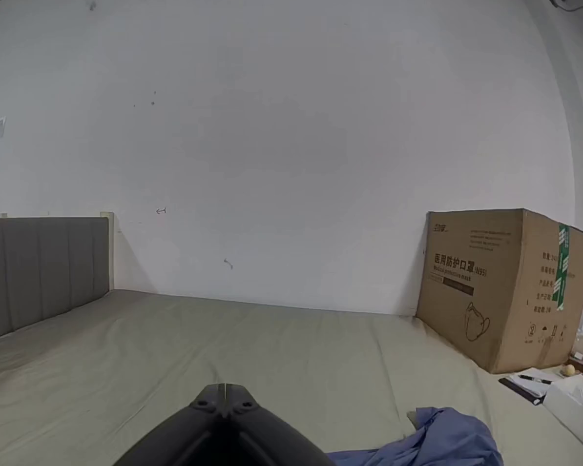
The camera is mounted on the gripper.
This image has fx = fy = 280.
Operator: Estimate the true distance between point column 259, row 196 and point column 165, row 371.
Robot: It's about 847 mm.
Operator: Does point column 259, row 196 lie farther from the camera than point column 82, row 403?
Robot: Yes.
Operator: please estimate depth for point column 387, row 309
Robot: 1267 mm, roughly.
